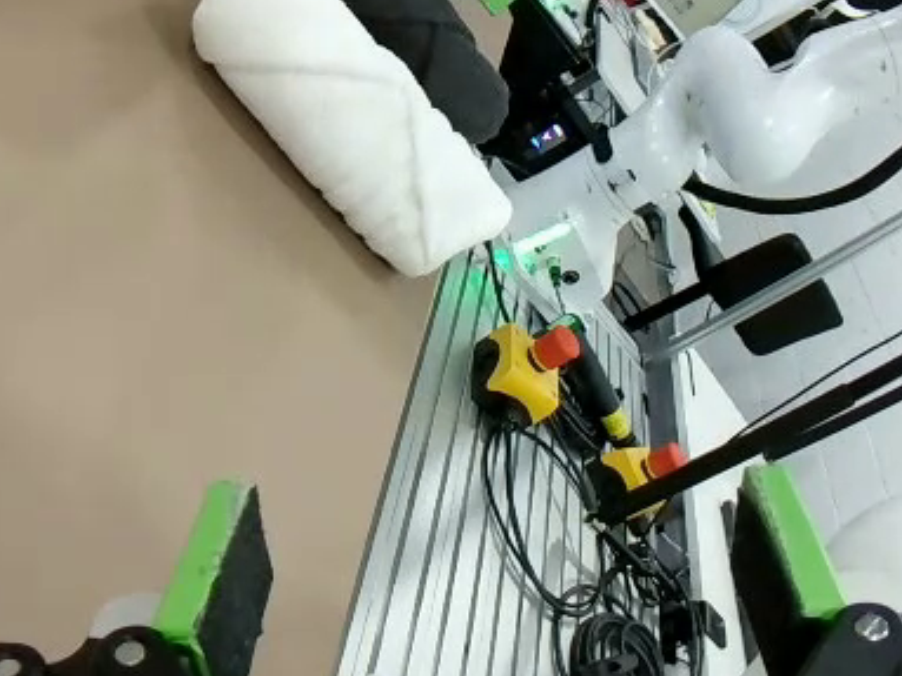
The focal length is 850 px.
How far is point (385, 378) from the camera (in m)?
0.466
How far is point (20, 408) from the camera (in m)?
0.266
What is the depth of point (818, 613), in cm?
10.0
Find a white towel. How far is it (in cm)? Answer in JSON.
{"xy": [340, 104], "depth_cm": 45.9}
